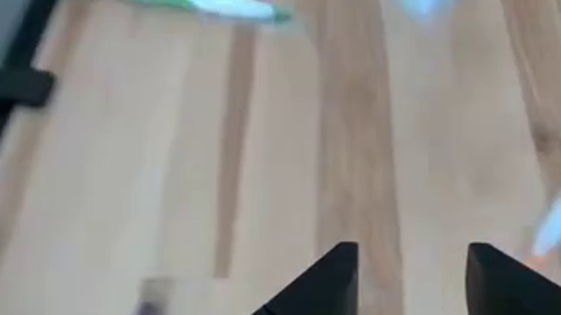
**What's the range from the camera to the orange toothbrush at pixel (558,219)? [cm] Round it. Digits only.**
28

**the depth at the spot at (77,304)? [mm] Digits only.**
279

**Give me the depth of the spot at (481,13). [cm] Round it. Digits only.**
38

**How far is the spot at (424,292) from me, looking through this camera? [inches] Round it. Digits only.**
10

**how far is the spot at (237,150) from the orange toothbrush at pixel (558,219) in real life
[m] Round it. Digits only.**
0.19

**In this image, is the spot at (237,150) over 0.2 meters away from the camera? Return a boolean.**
true

